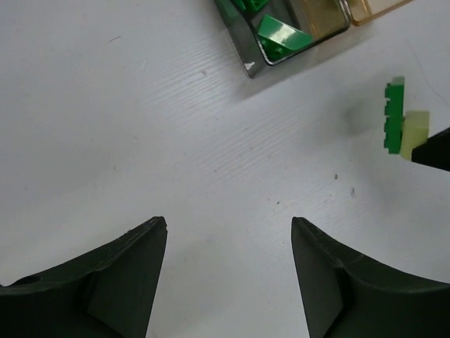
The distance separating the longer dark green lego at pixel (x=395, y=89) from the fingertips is 207mm.
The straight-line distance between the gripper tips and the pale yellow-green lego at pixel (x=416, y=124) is 205mm.
